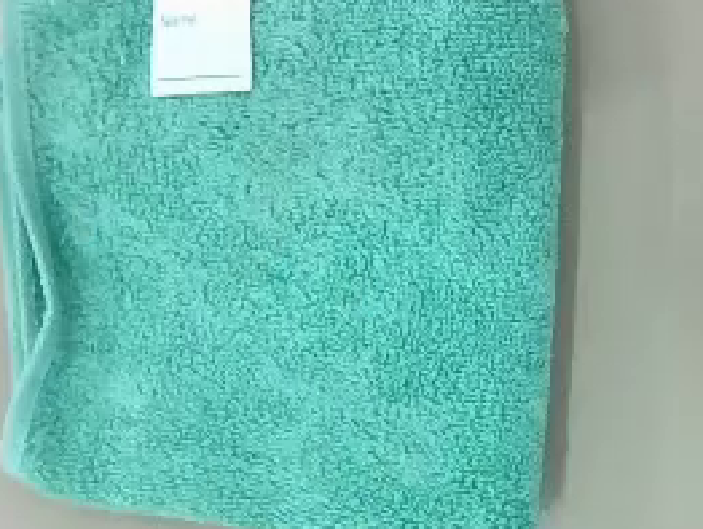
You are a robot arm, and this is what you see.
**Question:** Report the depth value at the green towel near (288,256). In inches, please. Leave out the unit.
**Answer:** 10.6

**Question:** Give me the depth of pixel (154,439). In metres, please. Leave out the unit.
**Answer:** 0.296

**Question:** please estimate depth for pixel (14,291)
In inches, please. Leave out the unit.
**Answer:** 12.5

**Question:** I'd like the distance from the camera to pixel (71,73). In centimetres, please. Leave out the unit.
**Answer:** 28.1

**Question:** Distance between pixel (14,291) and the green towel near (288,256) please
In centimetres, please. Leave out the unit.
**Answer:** 10.9

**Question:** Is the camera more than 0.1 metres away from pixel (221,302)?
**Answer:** Yes.

